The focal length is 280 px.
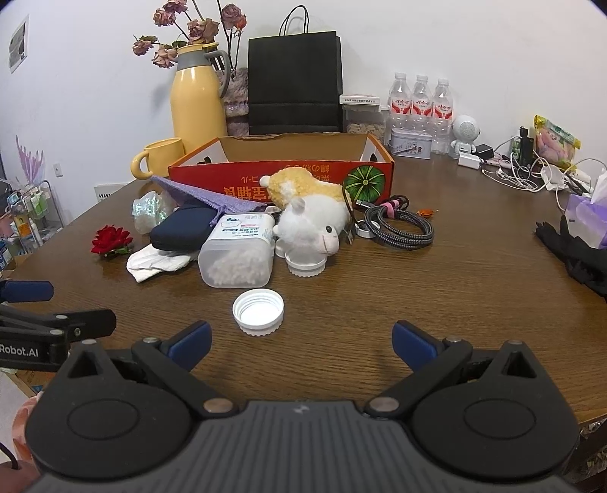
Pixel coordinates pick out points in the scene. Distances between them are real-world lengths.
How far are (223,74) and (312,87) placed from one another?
21.7 cm

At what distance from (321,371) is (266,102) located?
666 mm

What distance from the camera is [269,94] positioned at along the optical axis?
630 mm

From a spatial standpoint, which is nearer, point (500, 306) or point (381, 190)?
point (500, 306)

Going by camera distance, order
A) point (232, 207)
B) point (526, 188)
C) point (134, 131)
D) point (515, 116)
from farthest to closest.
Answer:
1. point (134, 131)
2. point (515, 116)
3. point (526, 188)
4. point (232, 207)

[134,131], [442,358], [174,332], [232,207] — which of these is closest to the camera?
[442,358]

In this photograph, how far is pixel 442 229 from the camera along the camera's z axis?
0.35 metres

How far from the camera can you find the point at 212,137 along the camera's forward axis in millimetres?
583

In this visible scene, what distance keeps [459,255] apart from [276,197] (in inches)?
8.85

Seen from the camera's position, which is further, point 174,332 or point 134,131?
point 134,131

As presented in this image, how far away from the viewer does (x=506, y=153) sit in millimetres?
672

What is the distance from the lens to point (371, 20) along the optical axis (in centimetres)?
55.6

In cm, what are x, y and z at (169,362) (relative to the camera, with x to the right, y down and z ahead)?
(-3.8, 3.1, 7.1)

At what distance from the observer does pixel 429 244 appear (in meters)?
0.32

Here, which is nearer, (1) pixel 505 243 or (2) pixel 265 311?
(2) pixel 265 311

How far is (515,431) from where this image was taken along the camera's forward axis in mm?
38

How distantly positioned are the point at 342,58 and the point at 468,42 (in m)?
0.38

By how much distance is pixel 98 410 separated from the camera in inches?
1.71

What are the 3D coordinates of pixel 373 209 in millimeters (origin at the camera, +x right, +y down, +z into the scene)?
(89, -59, 352)

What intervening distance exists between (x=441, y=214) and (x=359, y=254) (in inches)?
7.05

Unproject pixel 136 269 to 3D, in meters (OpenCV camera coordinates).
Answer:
(-0.181, 0.014, 0.269)

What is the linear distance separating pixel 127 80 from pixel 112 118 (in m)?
0.19

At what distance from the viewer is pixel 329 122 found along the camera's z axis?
0.65 meters
